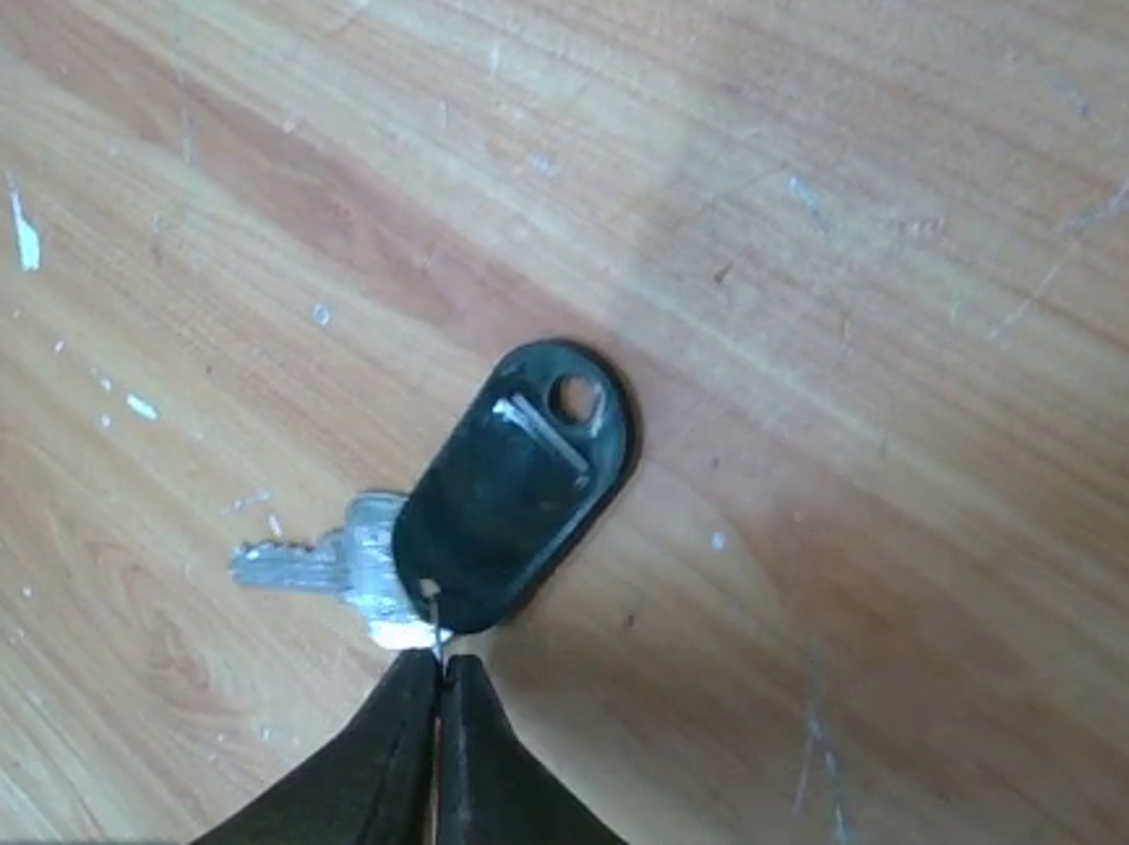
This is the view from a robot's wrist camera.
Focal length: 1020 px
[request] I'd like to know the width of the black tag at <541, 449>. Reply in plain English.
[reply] In reality, the black tag at <541, 449> is 2.3 centimetres wide.
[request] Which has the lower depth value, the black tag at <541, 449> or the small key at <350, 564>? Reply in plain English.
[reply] The nearer to the camera, of the black tag at <541, 449> and the small key at <350, 564>, is the black tag.
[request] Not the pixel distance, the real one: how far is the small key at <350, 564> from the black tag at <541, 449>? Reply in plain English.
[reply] From the small key at <350, 564> to the black tag at <541, 449> it is 4.6 centimetres.
